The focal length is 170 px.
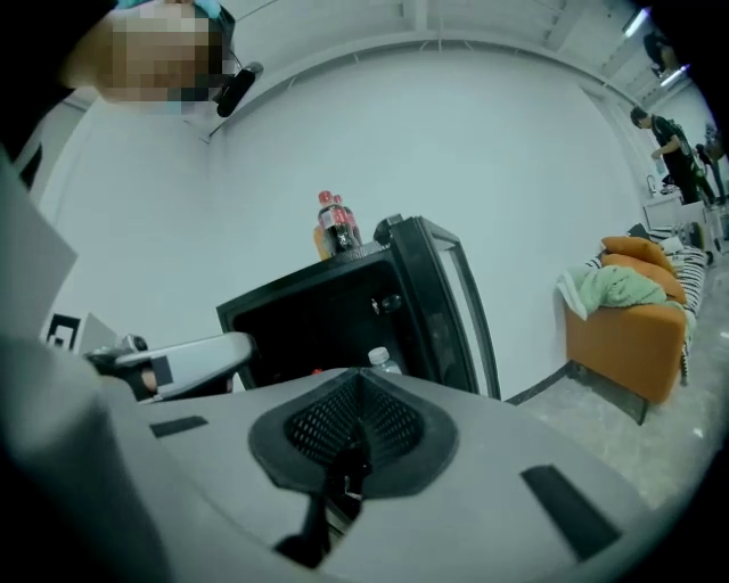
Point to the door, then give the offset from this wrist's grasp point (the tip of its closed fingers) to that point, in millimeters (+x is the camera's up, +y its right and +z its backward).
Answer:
[445,300], offset (35, 112, -95)

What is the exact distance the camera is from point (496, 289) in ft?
2.450

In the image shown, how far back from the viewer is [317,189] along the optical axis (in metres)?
0.877

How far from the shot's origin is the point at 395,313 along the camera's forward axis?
309 mm

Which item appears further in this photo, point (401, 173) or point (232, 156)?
point (232, 156)

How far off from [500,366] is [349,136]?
1.585 m

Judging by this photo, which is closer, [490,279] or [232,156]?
[490,279]

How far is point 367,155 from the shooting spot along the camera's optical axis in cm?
82.3

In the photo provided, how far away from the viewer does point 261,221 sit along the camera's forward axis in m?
0.926

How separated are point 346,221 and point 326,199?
72 millimetres

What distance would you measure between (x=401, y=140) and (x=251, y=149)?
107.1cm

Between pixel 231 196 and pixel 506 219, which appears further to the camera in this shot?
pixel 231 196

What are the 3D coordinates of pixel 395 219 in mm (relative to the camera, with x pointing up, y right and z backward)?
(92, 47, -226)

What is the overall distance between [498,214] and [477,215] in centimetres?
12.7

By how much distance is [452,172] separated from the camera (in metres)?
0.756

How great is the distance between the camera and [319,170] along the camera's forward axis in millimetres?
869

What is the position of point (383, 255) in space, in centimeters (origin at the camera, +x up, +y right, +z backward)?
(4.7, 3.3, -26.5)

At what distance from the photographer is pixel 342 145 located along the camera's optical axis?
0.841 meters
